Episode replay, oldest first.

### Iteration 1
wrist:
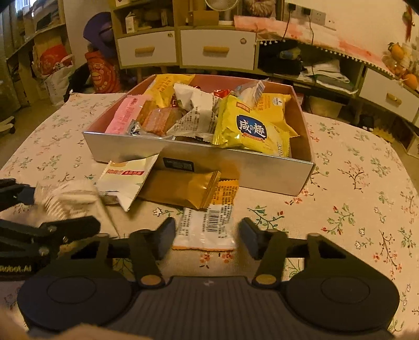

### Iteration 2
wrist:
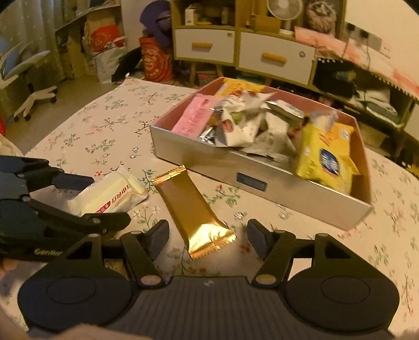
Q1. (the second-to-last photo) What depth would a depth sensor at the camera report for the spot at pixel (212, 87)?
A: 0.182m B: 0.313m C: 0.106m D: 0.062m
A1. B: 0.313m

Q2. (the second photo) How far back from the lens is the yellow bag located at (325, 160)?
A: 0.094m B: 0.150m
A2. B: 0.150m

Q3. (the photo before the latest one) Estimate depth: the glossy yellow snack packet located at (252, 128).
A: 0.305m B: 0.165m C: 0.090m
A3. B: 0.165m

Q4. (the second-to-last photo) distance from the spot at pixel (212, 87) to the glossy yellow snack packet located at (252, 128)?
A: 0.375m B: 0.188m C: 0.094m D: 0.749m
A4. B: 0.188m

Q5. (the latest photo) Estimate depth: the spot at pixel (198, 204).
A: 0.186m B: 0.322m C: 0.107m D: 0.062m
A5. A: 0.186m

